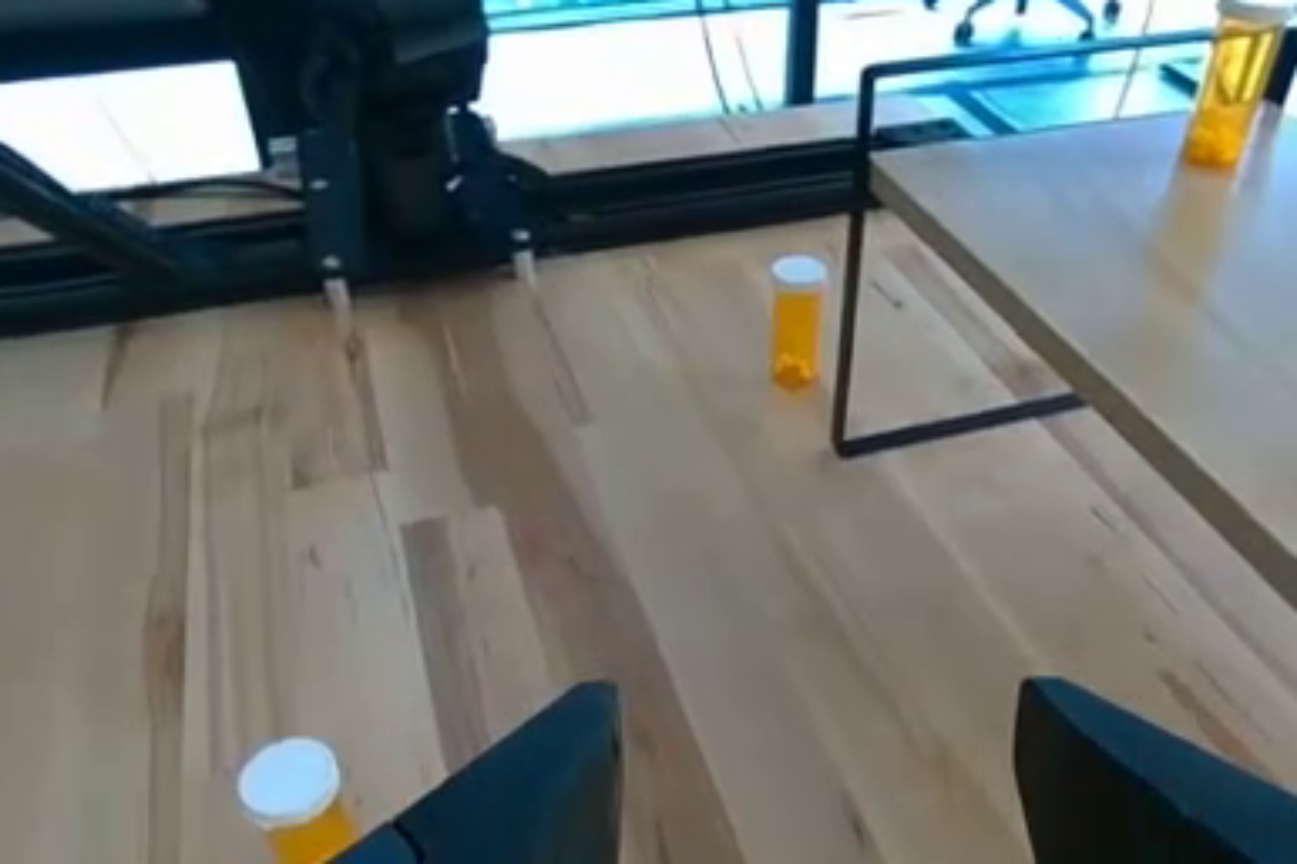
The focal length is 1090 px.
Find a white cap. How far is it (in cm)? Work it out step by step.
Location: (290, 774)
Opposite edges: (240, 781), (337, 781)
Size in the image = 337 − 240 = 97 px
Physical size ≈ 2.7 cm
Depth = focal length × physical size ÷ size in the image = 1090 × 2.7 ÷ 97 = 30.3 cm
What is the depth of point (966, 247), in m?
0.37
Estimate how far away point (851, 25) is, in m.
3.39
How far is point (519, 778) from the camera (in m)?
0.08
